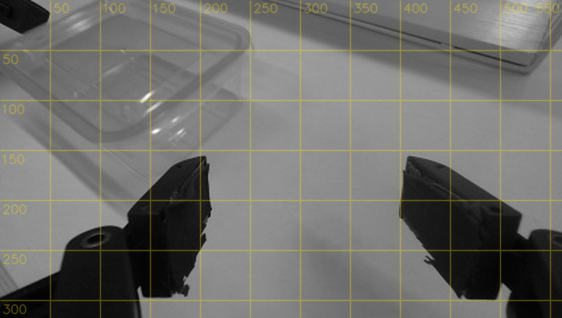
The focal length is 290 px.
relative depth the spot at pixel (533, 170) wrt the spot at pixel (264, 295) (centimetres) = 3.0
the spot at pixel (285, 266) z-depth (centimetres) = 14.3
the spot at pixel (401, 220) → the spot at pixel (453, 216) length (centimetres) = 8.5
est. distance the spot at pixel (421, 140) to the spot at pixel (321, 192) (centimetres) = 7.7
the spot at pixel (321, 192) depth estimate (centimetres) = 16.7
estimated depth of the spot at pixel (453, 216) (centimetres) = 7.3
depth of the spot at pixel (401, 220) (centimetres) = 15.4
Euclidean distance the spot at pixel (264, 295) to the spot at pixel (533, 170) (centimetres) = 16.8
